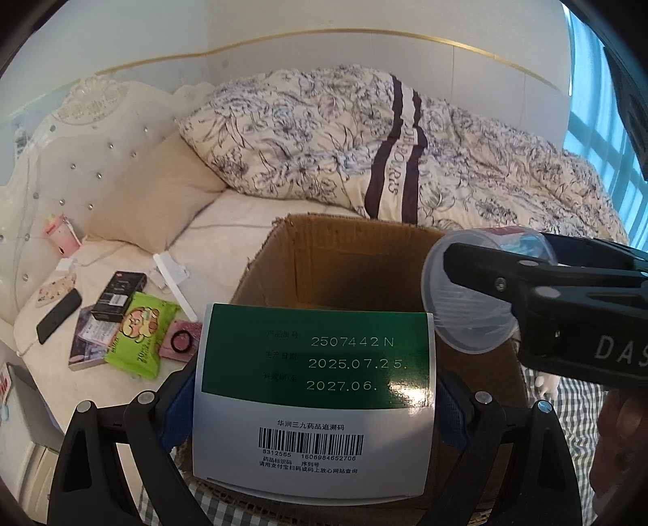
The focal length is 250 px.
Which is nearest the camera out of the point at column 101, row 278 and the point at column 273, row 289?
point at column 273, row 289

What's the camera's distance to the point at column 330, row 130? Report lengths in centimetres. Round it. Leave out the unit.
64

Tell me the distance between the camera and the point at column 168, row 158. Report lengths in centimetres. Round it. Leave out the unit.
58

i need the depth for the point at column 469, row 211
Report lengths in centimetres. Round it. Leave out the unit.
46

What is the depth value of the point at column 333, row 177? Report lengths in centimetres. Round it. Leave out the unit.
53

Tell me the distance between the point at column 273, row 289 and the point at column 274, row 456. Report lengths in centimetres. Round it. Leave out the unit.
19

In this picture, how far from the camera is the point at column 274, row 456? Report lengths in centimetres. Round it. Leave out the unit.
7

